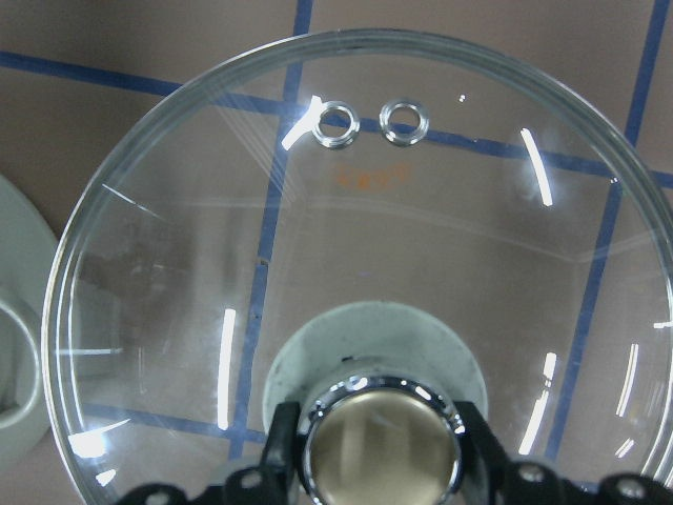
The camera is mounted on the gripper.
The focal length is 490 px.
**how far away is the spot at pixel (490, 223) from the camera in this shot
I need it in millimetres. Tell me briefly.**
The distance between the lens and the spot at pixel (490, 223) is 332mm.

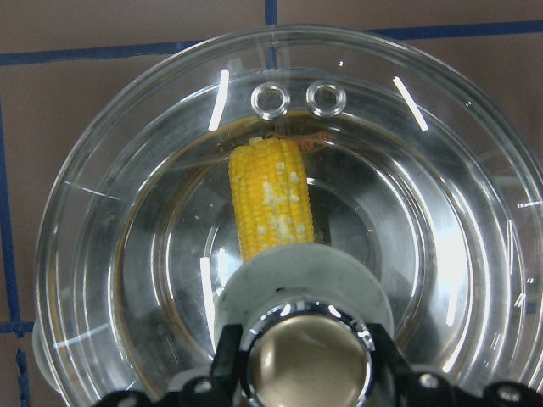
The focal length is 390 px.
**how far away is the spot at pixel (198, 180) from the camera in this shot
I need it in millimetres. Tell me briefly.**
The distance between the lens and the spot at pixel (198, 180) is 266mm.

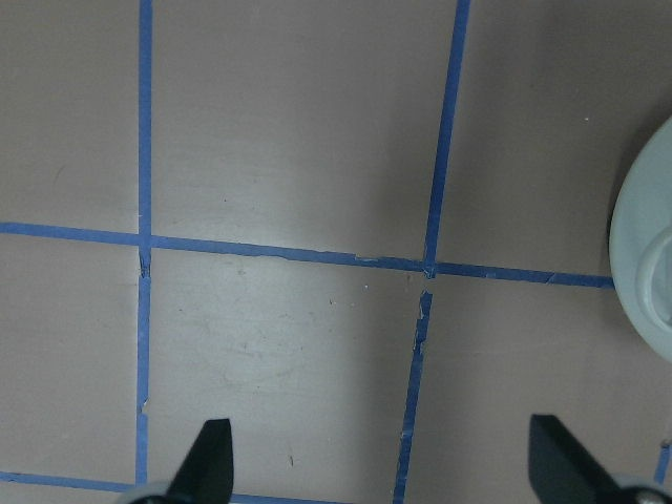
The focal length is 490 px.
**how far away is the spot at pixel (224, 417) from the camera in this shot
I need it in millimetres. Tell me briefly.**
The distance between the lens and the spot at pixel (224, 417) is 445mm.

